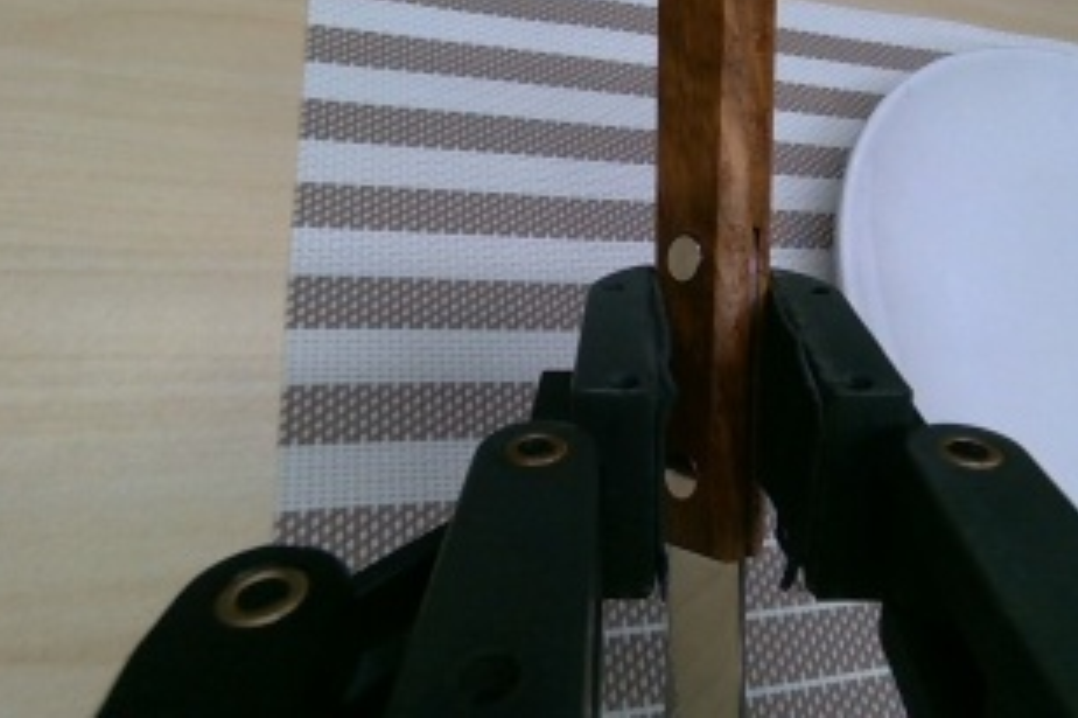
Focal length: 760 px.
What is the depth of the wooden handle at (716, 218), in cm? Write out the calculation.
True span: about 1.3 cm
Endpoints: (659, 218), (768, 218)
Apparent span = 768 - 659 = 109 px
Distance = focal length * true span / apparent span = 760 * 1.3 / 109 = 9.1 cm
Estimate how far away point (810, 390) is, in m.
0.080
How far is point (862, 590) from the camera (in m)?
0.082
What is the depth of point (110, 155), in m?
0.149
